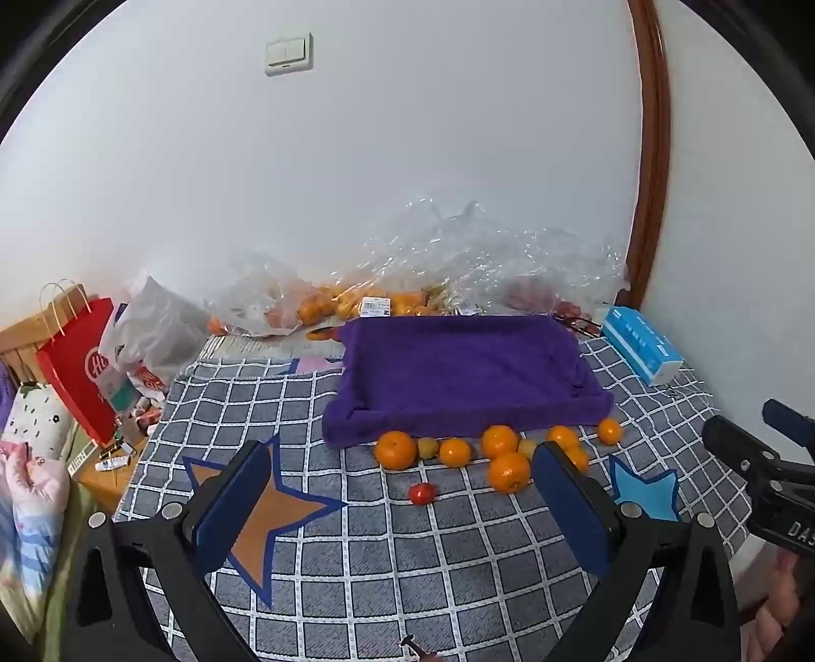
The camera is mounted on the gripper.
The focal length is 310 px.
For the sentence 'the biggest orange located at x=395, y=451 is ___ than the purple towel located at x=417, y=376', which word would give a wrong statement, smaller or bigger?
Bigger
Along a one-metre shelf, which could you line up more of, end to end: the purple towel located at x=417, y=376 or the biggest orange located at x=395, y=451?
The biggest orange
